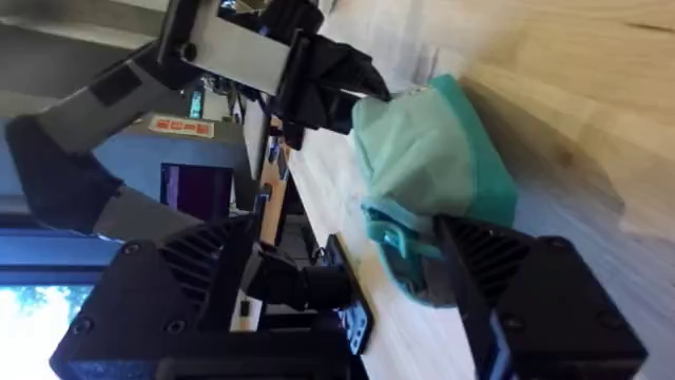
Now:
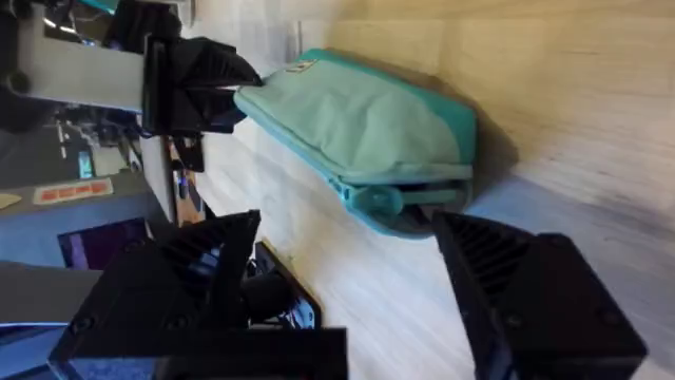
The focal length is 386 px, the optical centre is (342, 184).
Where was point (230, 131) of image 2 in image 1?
[346, 133]
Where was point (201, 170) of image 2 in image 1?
[298, 148]
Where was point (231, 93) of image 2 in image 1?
[355, 100]
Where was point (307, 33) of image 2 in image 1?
[441, 61]
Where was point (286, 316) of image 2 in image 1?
[339, 313]
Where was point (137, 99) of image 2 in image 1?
[275, 84]
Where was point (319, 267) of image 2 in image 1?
[382, 279]
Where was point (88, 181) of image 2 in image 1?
[195, 120]
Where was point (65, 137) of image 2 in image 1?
hidden
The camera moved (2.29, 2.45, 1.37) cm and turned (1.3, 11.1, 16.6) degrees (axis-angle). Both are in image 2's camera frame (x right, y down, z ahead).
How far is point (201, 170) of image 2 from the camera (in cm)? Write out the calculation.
In image 1: (298, 148)
Lens distortion: small
Corrected for the turn = (298, 148) rotated by (-1.3, -11.1, -16.6) degrees = (213, 181)
Parallax in x = 213 - 201 = 12 px
Pixels from centre = 213 - 342 = -129 px
Depth = (focal length × move right - pixels from centre × move ahead) / parallax = (386 × 2.29 - (-129) × 1.37) / 12 = (883.94 - (-176.73)) / 12 = 1060.67 / 12 = 88.4 cm
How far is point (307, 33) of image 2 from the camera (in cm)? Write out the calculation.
In image 1: (441, 61)
Lens distortion: small
Corrected for the turn = (441, 61) rotated by (-1.3, -11.1, -16.6) degrees = (328, 61)
Parallax in y = 61 - 33 = 28 px
Pixels from centre = 61 - 184 = -123 px
Depth = (focal length × move down - pixels from centre × move ahead) / parallax = (386 × 2.45 - (-123) × 1.37) / 28 = (945.7 - (-168.51)) / 28 = 1114.21 / 28 = 39.8 cm
